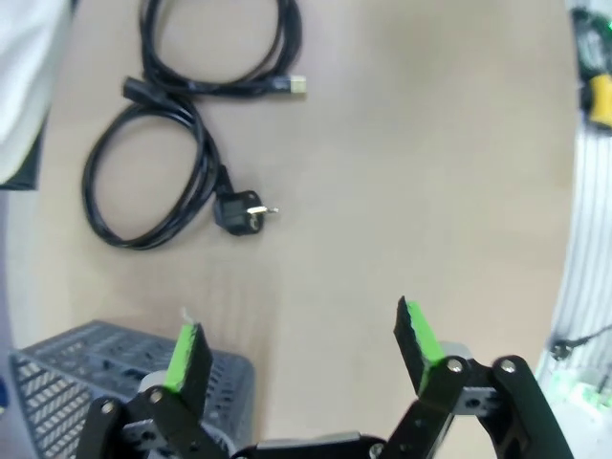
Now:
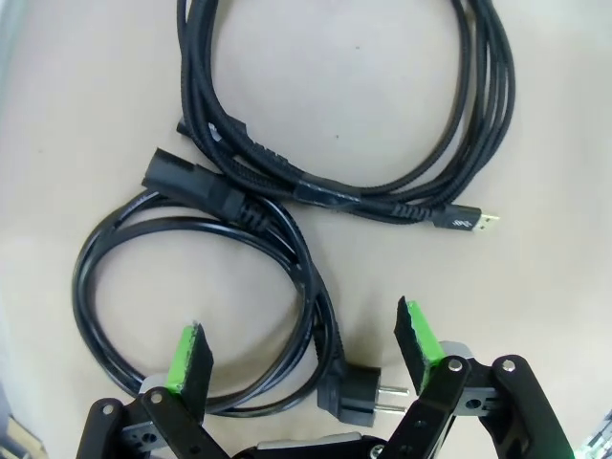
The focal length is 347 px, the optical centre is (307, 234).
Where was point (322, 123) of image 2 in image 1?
[208, 61]
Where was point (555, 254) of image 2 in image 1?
[381, 106]
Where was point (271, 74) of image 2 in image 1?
[183, 46]
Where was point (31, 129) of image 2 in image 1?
[69, 96]
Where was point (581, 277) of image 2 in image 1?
[421, 123]
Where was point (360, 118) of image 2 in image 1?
[226, 54]
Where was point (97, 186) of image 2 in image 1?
[102, 116]
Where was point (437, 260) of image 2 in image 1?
[283, 119]
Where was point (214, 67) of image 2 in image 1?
[159, 49]
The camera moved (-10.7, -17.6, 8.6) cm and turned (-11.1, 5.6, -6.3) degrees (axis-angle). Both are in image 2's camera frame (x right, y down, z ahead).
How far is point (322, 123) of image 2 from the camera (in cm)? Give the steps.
Match in image 1: (208, 61)
Lens distortion: too large to triangulate
Depth ≈ 16.2 cm
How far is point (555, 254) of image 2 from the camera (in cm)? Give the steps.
Match in image 1: (381, 106)
Lens distortion: too large to triangulate
Depth ≈ 18.6 cm
